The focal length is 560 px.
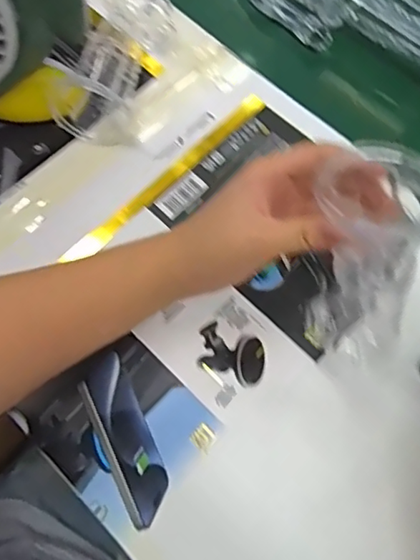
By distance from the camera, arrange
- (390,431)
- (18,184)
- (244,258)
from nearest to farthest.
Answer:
1. (244,258)
2. (390,431)
3. (18,184)

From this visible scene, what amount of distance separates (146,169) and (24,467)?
1.002 ft

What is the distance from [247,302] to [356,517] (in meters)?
0.163

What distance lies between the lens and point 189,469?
398mm

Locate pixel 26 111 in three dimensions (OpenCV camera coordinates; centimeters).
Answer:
(-15.4, -14.3, 47.5)

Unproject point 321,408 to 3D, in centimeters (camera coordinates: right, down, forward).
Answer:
(8.1, 9.0, 40.5)

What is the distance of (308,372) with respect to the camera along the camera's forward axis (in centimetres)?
41.0

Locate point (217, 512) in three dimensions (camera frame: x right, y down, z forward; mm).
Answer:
(6, 155, 396)

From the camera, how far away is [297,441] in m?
0.403

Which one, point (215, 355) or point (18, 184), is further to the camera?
point (18, 184)

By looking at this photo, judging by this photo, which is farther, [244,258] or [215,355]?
[215,355]

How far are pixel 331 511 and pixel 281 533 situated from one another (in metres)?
0.037

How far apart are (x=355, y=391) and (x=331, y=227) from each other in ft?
0.492

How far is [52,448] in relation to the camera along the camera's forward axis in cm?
40.5

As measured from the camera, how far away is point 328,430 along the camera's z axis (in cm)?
40.3

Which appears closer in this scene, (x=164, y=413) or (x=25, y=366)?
(x=25, y=366)

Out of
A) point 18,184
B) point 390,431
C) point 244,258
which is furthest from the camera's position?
point 18,184

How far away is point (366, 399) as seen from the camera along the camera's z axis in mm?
403

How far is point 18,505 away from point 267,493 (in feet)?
0.801

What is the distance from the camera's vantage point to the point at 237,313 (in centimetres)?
42.8

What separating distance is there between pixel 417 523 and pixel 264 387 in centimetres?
13.1

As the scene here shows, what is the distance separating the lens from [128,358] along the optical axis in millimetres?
421

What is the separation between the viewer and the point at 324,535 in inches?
15.22
